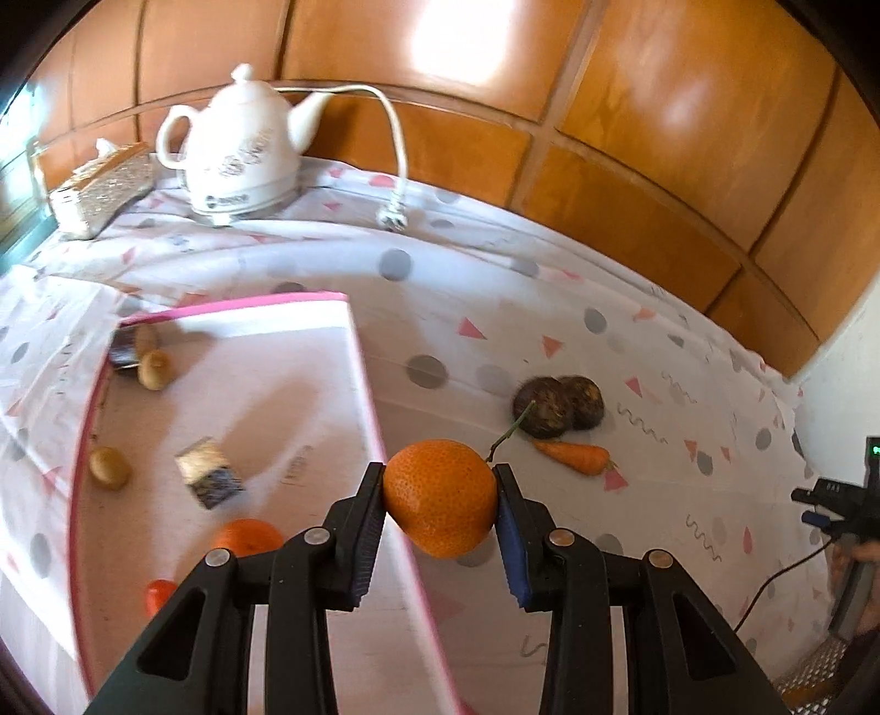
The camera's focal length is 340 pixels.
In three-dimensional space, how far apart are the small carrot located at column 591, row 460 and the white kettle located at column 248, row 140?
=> 43.6 centimeters
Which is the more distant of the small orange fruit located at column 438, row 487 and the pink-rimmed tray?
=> the pink-rimmed tray
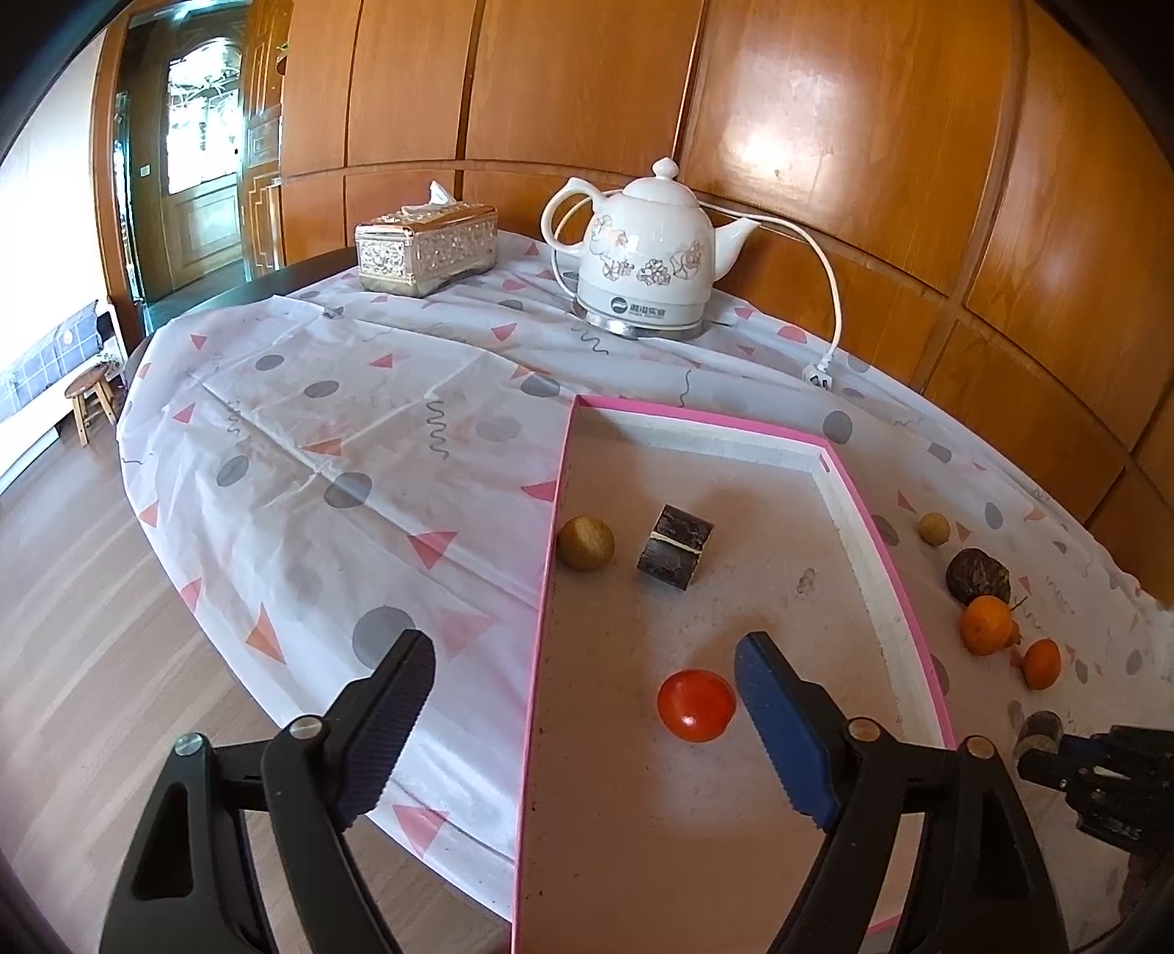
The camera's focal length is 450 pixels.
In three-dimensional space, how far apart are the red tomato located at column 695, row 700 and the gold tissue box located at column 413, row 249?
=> 52.4 centimeters
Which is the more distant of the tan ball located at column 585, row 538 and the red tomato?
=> the tan ball
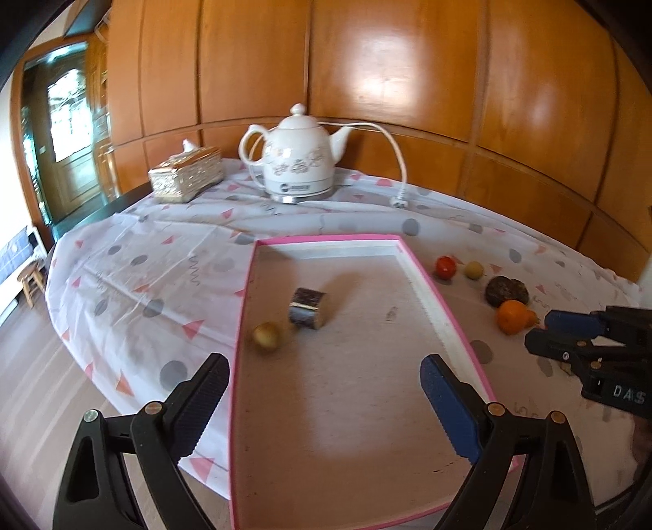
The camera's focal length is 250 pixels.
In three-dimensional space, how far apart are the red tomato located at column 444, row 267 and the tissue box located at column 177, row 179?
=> 54.0 centimeters
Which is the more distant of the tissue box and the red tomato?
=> the tissue box
